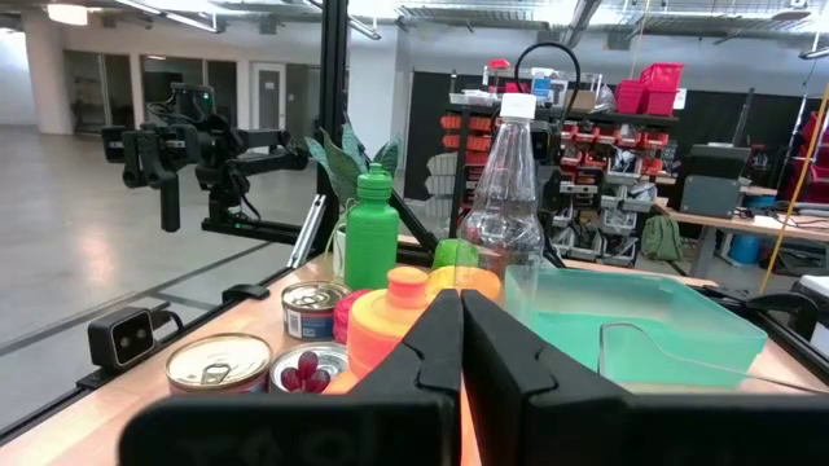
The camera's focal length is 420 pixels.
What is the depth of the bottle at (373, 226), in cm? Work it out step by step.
Actual size: about 6.9 cm
Edges: (346, 225), (398, 227)
Size in pixels = sqrt((398 - 346)^2 + (227 - 225)^2) = 52 px
Distance from the camera = focal length * actual size / size in pixels = 420 * 6.9 / 52 = 55.7 cm
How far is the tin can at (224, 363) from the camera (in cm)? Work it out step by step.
Actual size: about 8.4 cm
Edges: (167, 363), (268, 363)
Size in pixels = 268 - 167 = 101 px
Distance from the camera = focal length * actual size / size in pixels = 420 * 8.4 / 101 = 34.9 cm
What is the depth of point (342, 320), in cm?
44.1
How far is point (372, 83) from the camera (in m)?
5.24
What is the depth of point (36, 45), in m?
4.72
